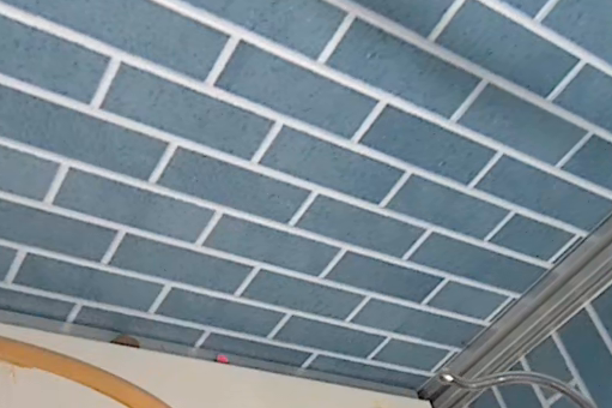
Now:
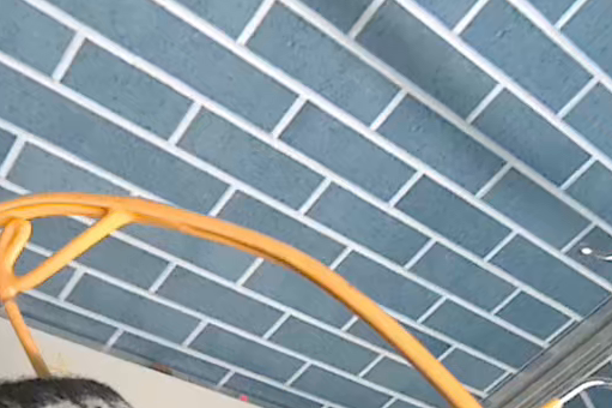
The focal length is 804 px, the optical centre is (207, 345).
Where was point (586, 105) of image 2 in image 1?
[567, 3]
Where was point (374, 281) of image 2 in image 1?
[347, 223]
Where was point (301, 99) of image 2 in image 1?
[233, 39]
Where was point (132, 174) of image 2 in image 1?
[57, 145]
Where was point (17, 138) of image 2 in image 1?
out of view
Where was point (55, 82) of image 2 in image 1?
out of view
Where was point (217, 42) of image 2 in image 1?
out of view
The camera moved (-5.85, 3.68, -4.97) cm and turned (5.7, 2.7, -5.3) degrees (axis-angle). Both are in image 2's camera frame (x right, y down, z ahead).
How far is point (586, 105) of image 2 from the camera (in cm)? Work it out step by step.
Match in image 1: (567, 3)
Lens distortion: small, but non-square pixels can throw off triangulation
Depth ≈ 63.4 cm
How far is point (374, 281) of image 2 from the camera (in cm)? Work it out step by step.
Match in image 1: (347, 223)
Lens distortion: small, but non-square pixels can throw off triangulation
Depth ≈ 73.5 cm
